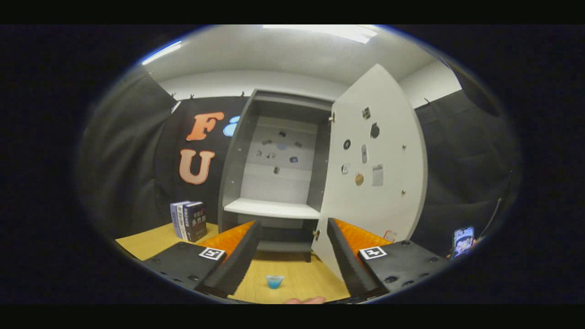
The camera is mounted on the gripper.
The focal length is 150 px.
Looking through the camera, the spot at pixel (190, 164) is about 92.8 centimetres away.
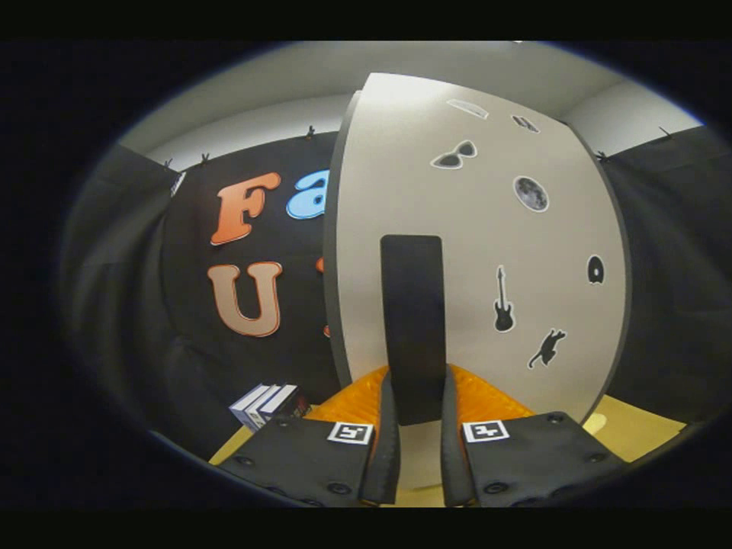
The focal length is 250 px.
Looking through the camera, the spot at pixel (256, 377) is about 82.1 centimetres away.
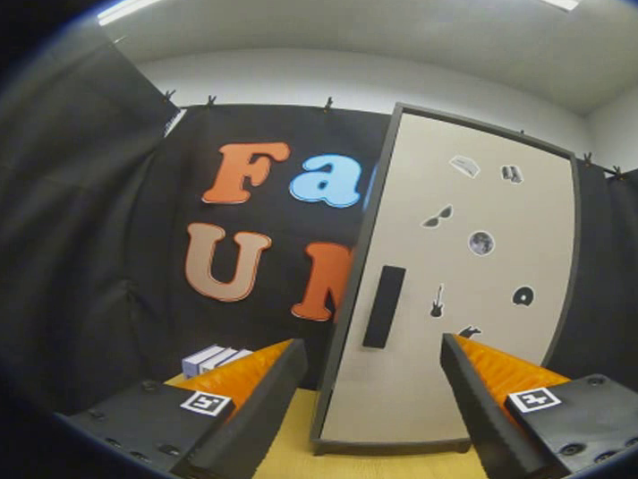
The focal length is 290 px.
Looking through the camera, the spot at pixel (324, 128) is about 112.0 centimetres away.
